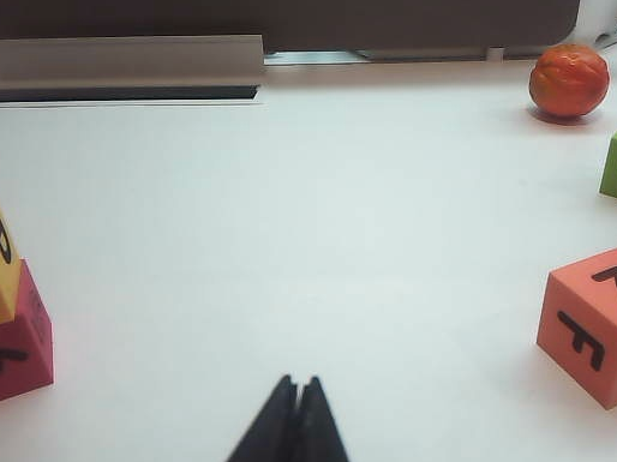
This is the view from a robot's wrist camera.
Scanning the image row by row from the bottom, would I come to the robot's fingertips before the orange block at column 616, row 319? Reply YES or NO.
YES.
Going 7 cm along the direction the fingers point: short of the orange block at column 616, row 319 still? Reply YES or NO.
YES.
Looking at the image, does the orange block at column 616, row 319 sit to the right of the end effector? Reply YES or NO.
YES.
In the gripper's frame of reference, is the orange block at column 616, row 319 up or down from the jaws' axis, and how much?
Down: 10.2 cm.
